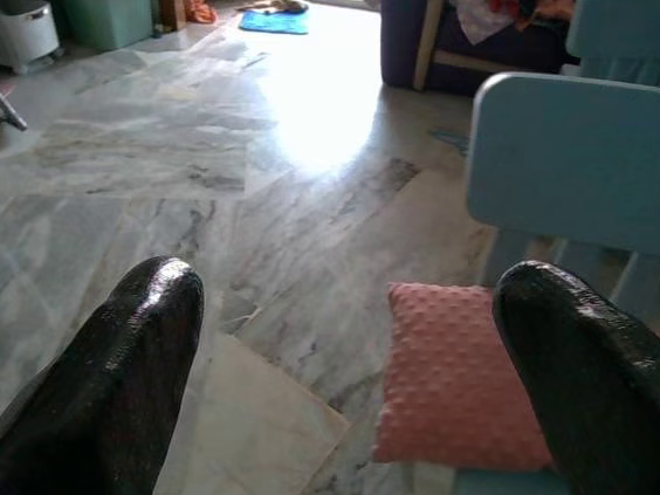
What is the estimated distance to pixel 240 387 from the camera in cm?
93.8

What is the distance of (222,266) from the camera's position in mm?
1173

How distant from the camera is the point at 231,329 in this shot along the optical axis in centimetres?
103.8

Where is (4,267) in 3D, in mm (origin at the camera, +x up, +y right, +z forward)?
(-47, -772, 1112)

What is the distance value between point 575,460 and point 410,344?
0.545 m

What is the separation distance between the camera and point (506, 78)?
537mm

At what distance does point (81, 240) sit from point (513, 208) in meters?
1.048

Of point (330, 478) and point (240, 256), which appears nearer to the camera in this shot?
point (330, 478)

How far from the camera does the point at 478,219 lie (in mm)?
621

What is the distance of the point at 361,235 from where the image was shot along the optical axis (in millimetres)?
1302

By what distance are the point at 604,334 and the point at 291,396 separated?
0.915m

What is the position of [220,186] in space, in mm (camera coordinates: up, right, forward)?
(181, -324, 1412)

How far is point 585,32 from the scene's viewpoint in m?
1.106

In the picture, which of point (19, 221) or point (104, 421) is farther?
point (19, 221)

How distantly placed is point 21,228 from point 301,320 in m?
0.774

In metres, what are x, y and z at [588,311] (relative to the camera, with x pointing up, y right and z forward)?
(-0.010, 0.041, 0.077)

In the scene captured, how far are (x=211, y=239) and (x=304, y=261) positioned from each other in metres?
0.254

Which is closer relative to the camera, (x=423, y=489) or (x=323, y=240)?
(x=423, y=489)

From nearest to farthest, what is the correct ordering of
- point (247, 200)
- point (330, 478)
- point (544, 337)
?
point (544, 337) → point (330, 478) → point (247, 200)

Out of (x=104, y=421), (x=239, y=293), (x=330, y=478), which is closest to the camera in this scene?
(x=104, y=421)

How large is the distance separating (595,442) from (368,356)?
96.5 centimetres

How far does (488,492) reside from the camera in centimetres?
53.8

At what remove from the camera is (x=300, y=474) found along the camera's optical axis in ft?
2.729
